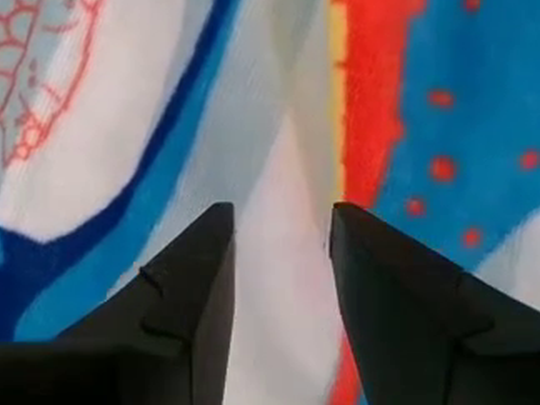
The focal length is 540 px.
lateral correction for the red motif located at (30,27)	left: 77mm
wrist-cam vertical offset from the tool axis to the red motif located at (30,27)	up: 28mm
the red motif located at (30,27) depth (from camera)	170mm
